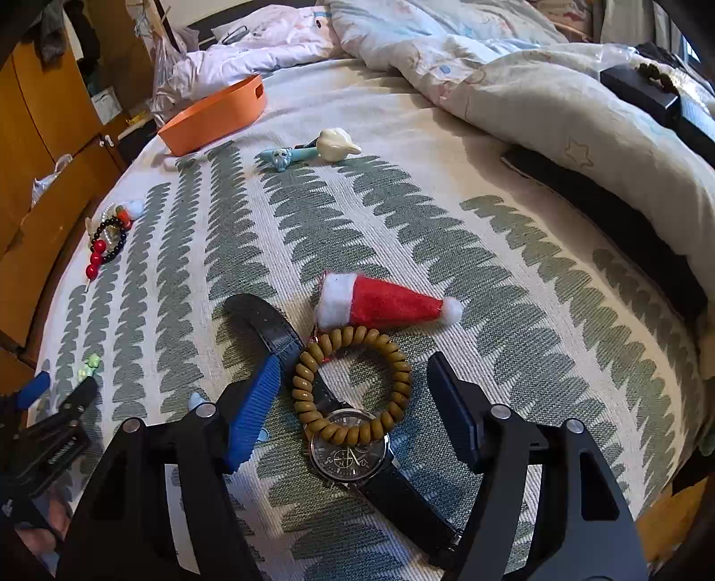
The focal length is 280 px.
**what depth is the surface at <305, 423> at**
11.4 cm.

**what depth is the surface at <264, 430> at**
12.4 cm.

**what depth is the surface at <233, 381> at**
13.9 cm.

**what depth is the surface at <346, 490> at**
10.4 cm.

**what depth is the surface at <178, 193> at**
30.9 cm.

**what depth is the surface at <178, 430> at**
6.2 cm.

